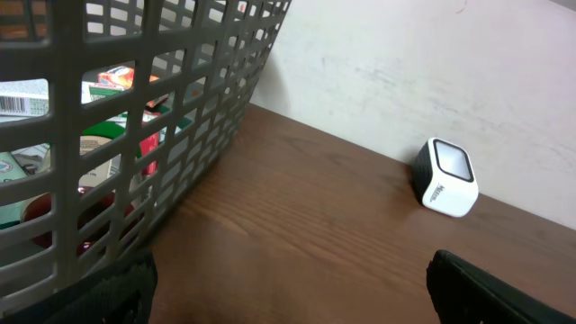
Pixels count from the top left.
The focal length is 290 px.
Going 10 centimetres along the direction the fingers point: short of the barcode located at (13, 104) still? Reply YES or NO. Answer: YES
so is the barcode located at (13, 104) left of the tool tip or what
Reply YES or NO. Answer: YES
